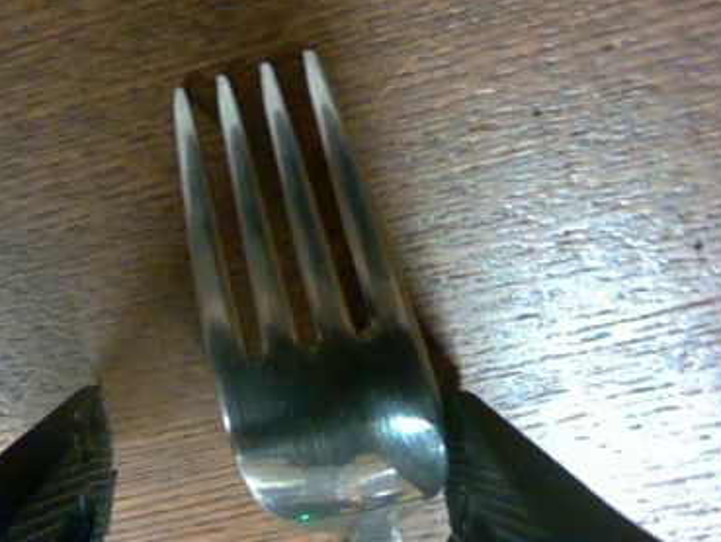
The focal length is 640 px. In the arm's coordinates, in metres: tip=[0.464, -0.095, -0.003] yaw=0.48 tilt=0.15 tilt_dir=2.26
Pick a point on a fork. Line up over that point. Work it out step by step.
Fork: pixel (331, 411)
Going straight down, the gripper lands at: (270, 420)
Offset right in the image ≈ 0.008 m
Offset up in the image ≈ 0.011 m
Image right, in the arm's axes = (cos(yaw), sin(yaw)) = (cos(0.48), sin(0.48)) = (0.887, 0.462)
Image up, in the arm's axes = (-sin(yaw), cos(yaw)) = (-0.462, 0.887)
Move = offset right · image right + offset up · image up = 0.008 · (0.887, 0.462) + 0.011 · (-0.462, 0.887) = (0.002, 0.013) m
New position = tip + move = (0.464, -0.095) + (0.002, 0.013) = (0.466, -0.082) m
Distance to move = √(0.002² + 0.013²) = 0.013 m
Lined up before moving (within 0.02 m)? 0.013 < 0.02, so yes
